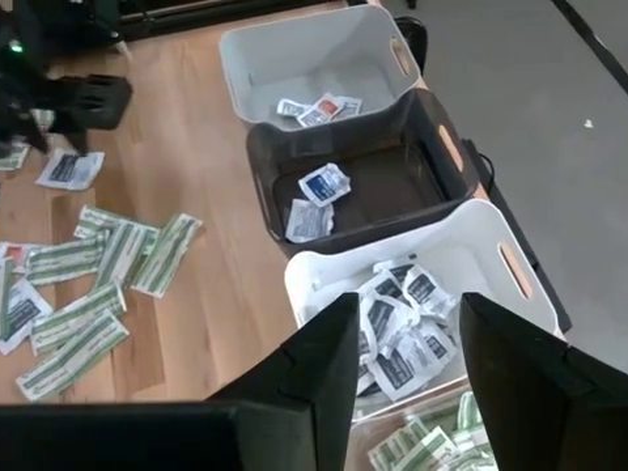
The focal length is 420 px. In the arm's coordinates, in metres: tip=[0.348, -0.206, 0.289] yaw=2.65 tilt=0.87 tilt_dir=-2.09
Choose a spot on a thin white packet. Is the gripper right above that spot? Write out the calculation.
Thin white packet: pixel (325, 185)
Going straight down, the gripper lands at: (381, 413)
Offset right in the picture ≈ -0.058 m
Offset up in the picture ≈ 0.234 m
Picture right, in the arm's axes = (cos(yaw), sin(yaw)) = (cos(2.65), sin(2.65)) = (-0.882, 0.472)
Picture up, in the arm's axes = (-sin(yaw), cos(yaw)) = (-0.472, -0.882)
Move = offset right × picture right + offset up × picture up = -0.058 × (-0.882, 0.472) + 0.234 × (-0.472, -0.882) = (-0.059, -0.234) m
New position = tip + move = (0.348, -0.206) + (-0.059, -0.234) = (0.289, -0.440) m
Distance to move = √((-0.059)² + (-0.234)²) = 0.241 m
Lined up (within 0.02 m)? 0.241 ≥ 0.02, so no
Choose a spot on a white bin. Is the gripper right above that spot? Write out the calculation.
White bin: pixel (459, 246)
Going straight down, the gripper lands at: (381, 413)
Offset right in the picture ≈ 0.083 m
Offset up in the picture ≈ 0.165 m
Picture right, in the arm's axes = (cos(yaw), sin(yaw)) = (cos(2.65), sin(2.65)) = (-0.882, 0.472)
Picture up, in the arm's axes = (-sin(yaw), cos(yaw)) = (-0.472, -0.882)
Move = offset right × picture right + offset up × picture up = 0.083 × (-0.882, 0.472) + 0.165 × (-0.472, -0.882) = (-0.151, -0.106) m
New position = tip + move = (0.348, -0.206) + (-0.151, -0.106) = (0.197, -0.312) m
Distance to move = √((-0.151)² + (-0.106)²) = 0.184 m
Lined up (within 0.02 m)? 0.184 ≥ 0.02, so no
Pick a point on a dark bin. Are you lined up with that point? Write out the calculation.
Dark bin: pixel (386, 148)
Going straight down, the gripper lands at: (381, 413)
Offset right in the picture ≈ 0.009 m
Offset up in the picture ≈ 0.291 m
Picture right, in the arm's axes = (cos(yaw), sin(yaw)) = (cos(2.65), sin(2.65)) = (-0.882, 0.472)
Picture up, in the arm's axes = (-sin(yaw), cos(yaw)) = (-0.472, -0.882)
Move = offset right × picture right + offset up × picture up = 0.009 × (-0.882, 0.472) + 0.291 × (-0.472, -0.882) = (-0.145, -0.252) m
New position = tip + move = (0.348, -0.206) + (-0.145, -0.252) = (0.203, -0.458) m
Distance to move = √((-0.145)² + (-0.252)²) = 0.291 m
Lined up (within 0.02 m)? 0.291 ≥ 0.02, so no
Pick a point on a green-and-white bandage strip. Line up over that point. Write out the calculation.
Green-and-white bandage strip: pixel (160, 267)
Going straight down, the gripper lands at: (381, 413)
Offset right in the picture ≈ -0.217 m
Offset up in the picture ≈ 0.138 m
Picture right, in the arm's axes = (cos(yaw), sin(yaw)) = (cos(2.65), sin(2.65)) = (-0.882, 0.472)
Picture up, in the arm's axes = (-sin(yaw), cos(yaw)) = (-0.472, -0.882)
Move = offset right × picture right + offset up × picture up = -0.217 × (-0.882, 0.472) + 0.138 × (-0.472, -0.882) = (0.126, -0.224) m
New position = tip + move = (0.348, -0.206) + (0.126, -0.224) = (0.474, -0.430) m
Distance to move = √(0.126² + (-0.224)²) = 0.257 m
Already lined up (within 0.02 m)? 0.257 ≥ 0.02, so no
